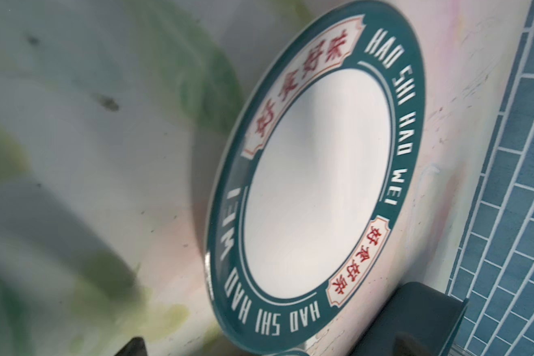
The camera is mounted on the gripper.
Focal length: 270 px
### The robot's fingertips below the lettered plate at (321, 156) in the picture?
yes

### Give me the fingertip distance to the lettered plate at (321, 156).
97mm

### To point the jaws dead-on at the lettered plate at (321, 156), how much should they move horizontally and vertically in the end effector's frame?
right 32mm, up 34mm

